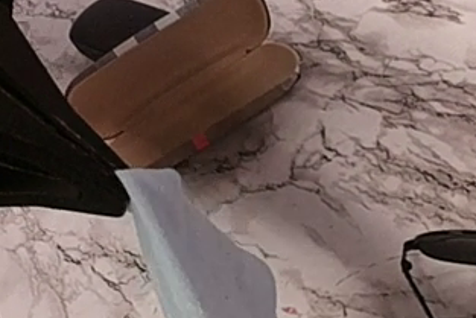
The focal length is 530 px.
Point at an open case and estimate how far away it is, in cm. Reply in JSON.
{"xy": [184, 79], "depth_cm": 37.2}
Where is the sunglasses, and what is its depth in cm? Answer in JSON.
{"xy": [473, 248], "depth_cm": 23.9}
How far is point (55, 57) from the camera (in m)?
0.494
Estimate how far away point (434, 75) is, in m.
0.344
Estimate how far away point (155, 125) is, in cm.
35.6
